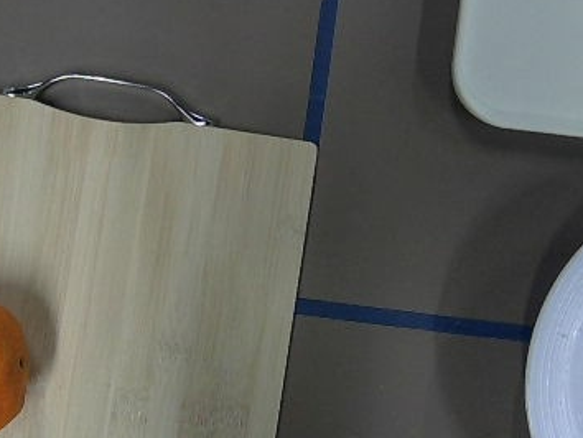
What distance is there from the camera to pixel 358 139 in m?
0.449

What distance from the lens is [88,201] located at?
0.420 meters

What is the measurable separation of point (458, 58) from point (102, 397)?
0.281 metres

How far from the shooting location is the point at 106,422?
1.400ft

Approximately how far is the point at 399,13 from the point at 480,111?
2.88 inches

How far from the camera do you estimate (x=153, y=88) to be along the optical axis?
0.429 metres

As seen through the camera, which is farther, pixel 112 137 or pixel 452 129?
pixel 452 129

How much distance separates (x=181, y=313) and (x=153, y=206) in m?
0.063

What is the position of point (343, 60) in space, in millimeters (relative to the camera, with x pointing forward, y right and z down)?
(445, 30, -92)

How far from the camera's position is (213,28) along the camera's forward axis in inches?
17.06

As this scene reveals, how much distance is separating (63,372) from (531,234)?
0.933 feet

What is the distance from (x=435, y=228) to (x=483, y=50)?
10.7 cm

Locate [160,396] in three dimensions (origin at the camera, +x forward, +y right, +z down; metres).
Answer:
(0.431, -0.074, 0.101)

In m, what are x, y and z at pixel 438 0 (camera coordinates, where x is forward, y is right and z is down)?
(0.452, 0.086, -0.128)

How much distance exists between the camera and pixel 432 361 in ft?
1.517

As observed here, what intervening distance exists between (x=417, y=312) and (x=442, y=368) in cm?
3.7

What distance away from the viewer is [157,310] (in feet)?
1.406

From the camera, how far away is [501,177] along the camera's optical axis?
46.3 centimetres

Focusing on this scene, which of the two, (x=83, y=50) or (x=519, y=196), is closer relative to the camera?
(x=83, y=50)

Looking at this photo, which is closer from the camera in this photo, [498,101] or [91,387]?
[91,387]

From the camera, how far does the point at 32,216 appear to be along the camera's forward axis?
0.416m
